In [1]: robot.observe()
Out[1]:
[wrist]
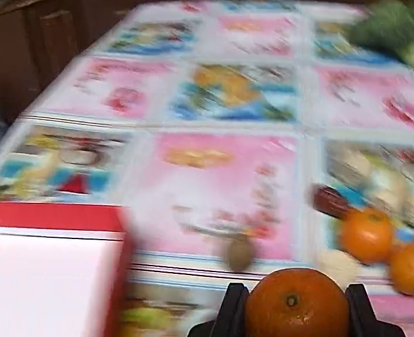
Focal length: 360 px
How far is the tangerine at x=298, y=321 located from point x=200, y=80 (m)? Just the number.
0.348
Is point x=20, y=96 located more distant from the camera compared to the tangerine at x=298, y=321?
yes
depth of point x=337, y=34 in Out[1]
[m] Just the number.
0.487
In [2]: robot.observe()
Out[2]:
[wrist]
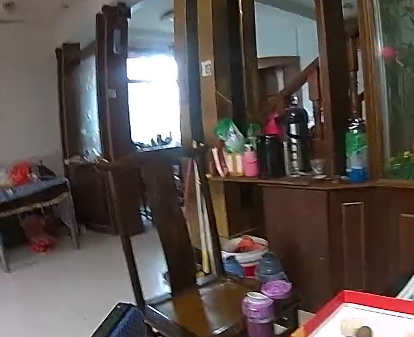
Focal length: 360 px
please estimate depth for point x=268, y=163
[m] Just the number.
1.976
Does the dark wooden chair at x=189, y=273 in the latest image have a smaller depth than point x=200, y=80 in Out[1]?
no
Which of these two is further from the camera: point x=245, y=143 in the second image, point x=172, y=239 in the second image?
point x=245, y=143 in the second image
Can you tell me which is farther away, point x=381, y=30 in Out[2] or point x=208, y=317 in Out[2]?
point x=381, y=30 in Out[2]
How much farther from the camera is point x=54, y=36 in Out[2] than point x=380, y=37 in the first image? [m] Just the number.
4.457
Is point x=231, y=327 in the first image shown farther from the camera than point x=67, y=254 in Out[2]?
no
